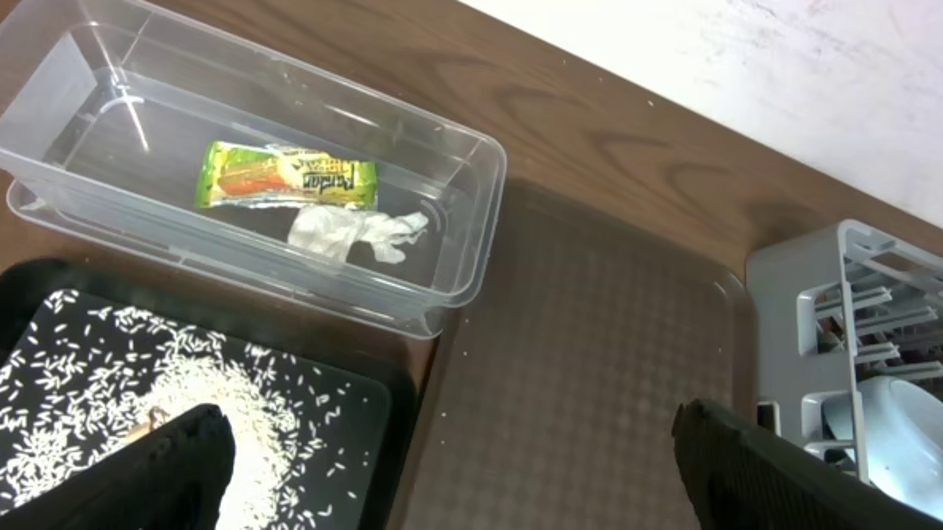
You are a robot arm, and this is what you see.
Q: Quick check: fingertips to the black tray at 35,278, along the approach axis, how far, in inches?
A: 9 inches
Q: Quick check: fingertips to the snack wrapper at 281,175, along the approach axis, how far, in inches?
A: 13 inches
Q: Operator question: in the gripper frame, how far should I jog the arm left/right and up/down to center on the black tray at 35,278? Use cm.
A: left 28 centimeters; down 10 centimeters
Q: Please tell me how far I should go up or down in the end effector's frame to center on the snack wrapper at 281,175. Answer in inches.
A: down 2 inches
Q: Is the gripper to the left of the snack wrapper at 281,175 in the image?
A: no
